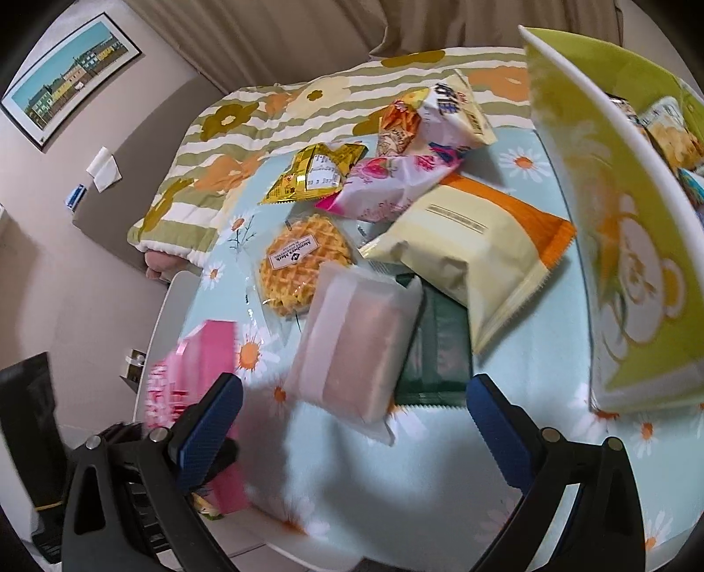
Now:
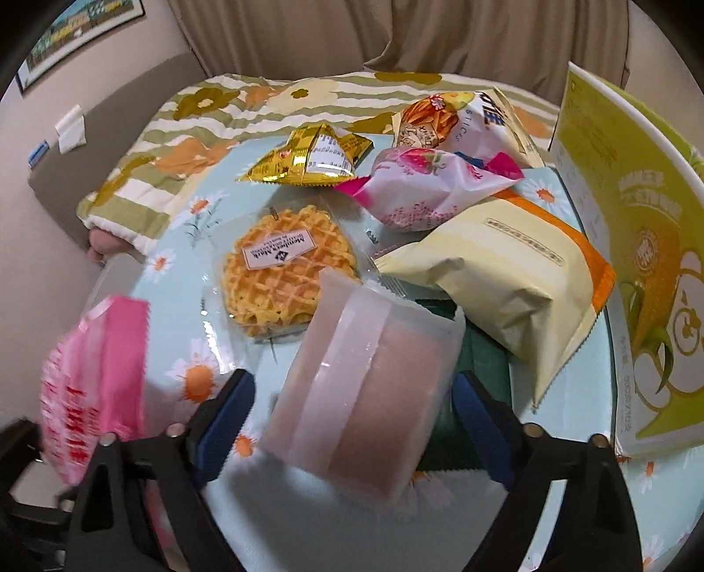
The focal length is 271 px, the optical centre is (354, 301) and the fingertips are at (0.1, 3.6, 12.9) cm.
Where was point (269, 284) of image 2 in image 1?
[288, 278]
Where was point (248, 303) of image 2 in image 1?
[276, 293]
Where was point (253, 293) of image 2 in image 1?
[278, 285]
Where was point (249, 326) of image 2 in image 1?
[279, 308]
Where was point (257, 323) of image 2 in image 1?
[283, 305]
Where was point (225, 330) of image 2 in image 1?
[263, 314]
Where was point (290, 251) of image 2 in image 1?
[301, 252]
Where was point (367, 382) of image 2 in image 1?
[343, 336]
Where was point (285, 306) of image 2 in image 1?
[300, 291]
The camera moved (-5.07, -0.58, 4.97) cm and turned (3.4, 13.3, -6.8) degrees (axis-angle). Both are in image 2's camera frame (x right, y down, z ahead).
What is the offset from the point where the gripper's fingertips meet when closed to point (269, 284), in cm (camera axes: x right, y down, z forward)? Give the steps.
Same point in image 1: (288, 278)
Lens distortion: small
Without the rotation = (288, 278) rotated by (-3.4, -13.3, 6.8) degrees = (219, 281)
Disparity in x = 219 - 269 = -50 px
Pixels from centre = 219 - 354 = -135 px
Depth = (focal length · move right - pixels from centre · move ahead) / disparity = (271 · (-5.07) - (-135) · 4.97) / (-50) = (-1373.97 - (-670.95)) / (-50) = -703.02 / (-50) = 14.1 cm
Right of the camera = (x - centre x) · depth / focal length = (269 - 354) · 14.1 / 271 = -4.4 cm
Down from the camera = (y - centre y) · depth / focal length = (284 - 301) · 14.1 / 271 = -0.9 cm
Offset = (right, down, depth) - fingertips = (-4.4, -0.9, 14.1) - (0.1, 3.6, 12.9) = (-4.5, -4.5, 1.2) cm
Would closing now pinch that exact spot? no
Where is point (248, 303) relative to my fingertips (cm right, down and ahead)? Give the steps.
Same point in image 1: (276, 293)
Lens distortion: small
Without the rotation = (276, 293) rotated by (-3.4, -13.3, 6.8) degrees = (203, 295)
Disparity in x = 203 - 248 = -45 px
Pixels from centre = 203 - 354 = -151 px
Depth = (focal length · move right - pixels from centre · move ahead) / disparity = (271 · (-5.07) - (-151) · 4.97) / (-45) = (-1373.97 - (-750.47)) / (-45) = -623.5 / (-45) = 13.9 cm
Right of the camera ≈ -5.7 cm
Down from the camera ≈ 0.1 cm
Offset = (right, down, depth) - fingertips = (-5.7, 0.1, 13.9) - (0.1, 3.6, 12.9) = (-5.8, -3.5, 1.0) cm
Would closing now pinch that exact spot? no
